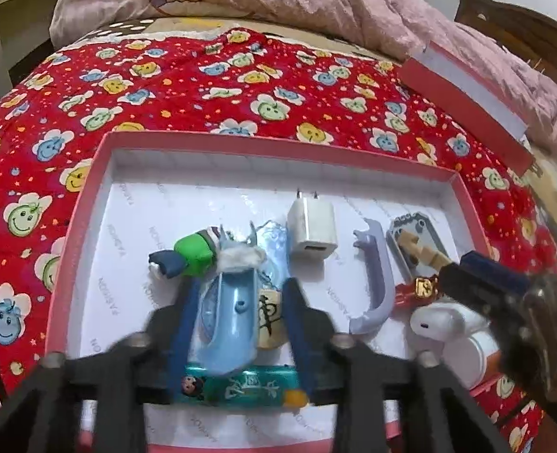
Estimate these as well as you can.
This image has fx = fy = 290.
Compute the norm of the vector from the tray seen at (92, 190) to the surface at (346, 362). Use inches.

roughly 6.0 inches

Work out how far the tray seen at (92, 190) is from the camera's viewpoint. Use inches.

roughly 5.5 inches

How much larger is the depth of the surface at (385, 341) than that of the surface at (226, 372) in inches?

roughly 2.2 inches

Report the depth value at the surface at (346, 362). Use inches.

roughly 2.9 inches

